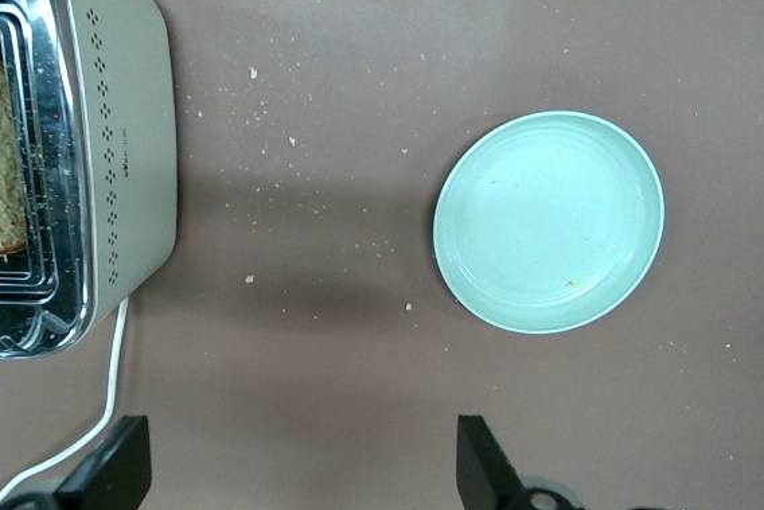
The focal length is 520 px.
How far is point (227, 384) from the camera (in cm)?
52.1
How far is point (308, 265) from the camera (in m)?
0.488
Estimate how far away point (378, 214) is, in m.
0.474
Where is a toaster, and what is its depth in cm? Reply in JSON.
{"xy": [74, 34], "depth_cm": 27.8}
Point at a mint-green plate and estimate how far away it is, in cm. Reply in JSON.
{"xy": [550, 213], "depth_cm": 46.7}
